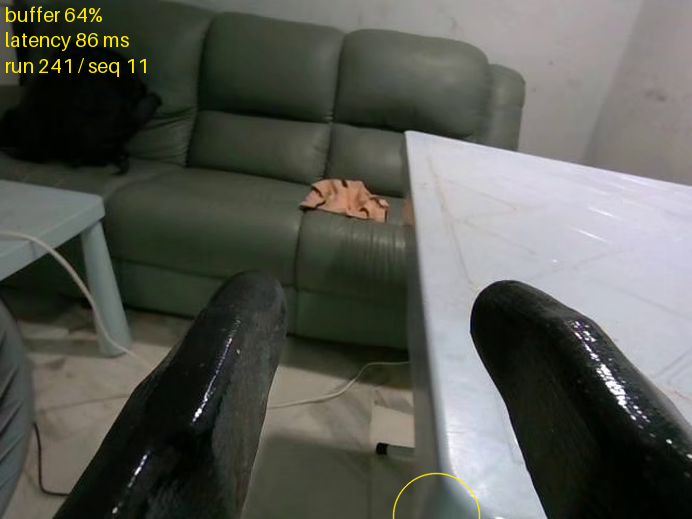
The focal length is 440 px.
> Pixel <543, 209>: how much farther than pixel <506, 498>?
15.4 inches
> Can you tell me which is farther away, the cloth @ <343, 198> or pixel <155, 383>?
the cloth @ <343, 198>
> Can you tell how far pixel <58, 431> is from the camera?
38.0 inches
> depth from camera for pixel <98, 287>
44.3 inches
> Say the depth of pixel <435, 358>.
9.4 inches
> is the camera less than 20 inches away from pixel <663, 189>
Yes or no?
no
